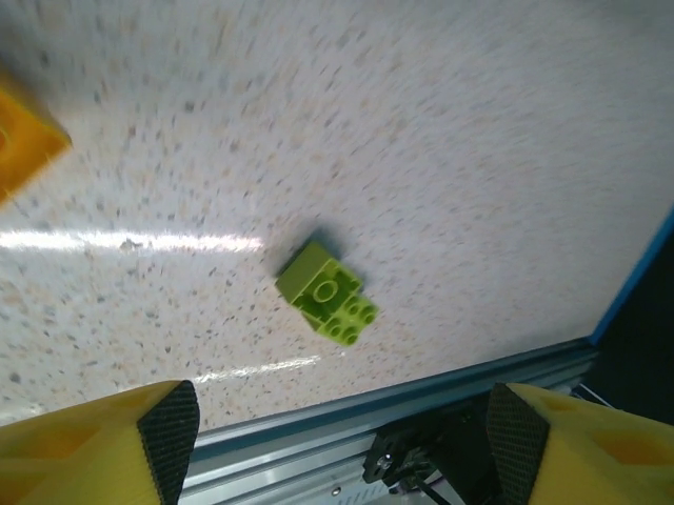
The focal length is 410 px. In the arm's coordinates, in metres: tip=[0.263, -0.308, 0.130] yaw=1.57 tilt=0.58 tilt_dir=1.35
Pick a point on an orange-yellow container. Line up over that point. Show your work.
Orange-yellow container: at (34, 139)
Going straight down, the gripper lands at: (196, 202)
Error right in the picture ≈ -0.045 m
Error up in the picture ≈ 0.043 m
Picture right, in the arm's axes = (cos(yaw), sin(yaw)) = (cos(1.57), sin(1.57)) = (0.001, 1.000)
Picture up, in the arm's axes = (-sin(yaw), cos(yaw)) = (-1.000, 0.001)
Move = error right · picture right + error up · picture up = -0.045 · (0.001, 1.000) + 0.043 · (-1.000, 0.001) = (-0.043, -0.045) m
Goal = tip + move = (0.263, -0.308) + (-0.043, -0.045) = (0.220, -0.353) m
Distance to move = √((-0.043)² + (-0.045)²) = 0.062 m
Already lined up (within 0.02 m)? 0.062 ≥ 0.02, so no
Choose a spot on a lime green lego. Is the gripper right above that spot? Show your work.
Lime green lego: at (317, 284)
Going straight down, the gripper lands at: (196, 202)
Error right in the picture ≈ 0.045 m
Error up in the picture ≈ -0.049 m
Picture right, in the arm's axes = (cos(yaw), sin(yaw)) = (cos(1.57), sin(1.57)) = (0.001, 1.000)
Picture up, in the arm's axes = (-sin(yaw), cos(yaw)) = (-1.000, 0.001)
Move = error right · picture right + error up · picture up = 0.045 · (0.001, 1.000) + (-0.049) · (-1.000, 0.001) = (0.049, 0.045) m
Goal = tip + move = (0.263, -0.308) + (0.049, 0.045) = (0.312, -0.263) m
Distance to move = √(0.049² + 0.045²) = 0.067 m
Lined up (within 0.02 m)? 0.067 ≥ 0.02, so no
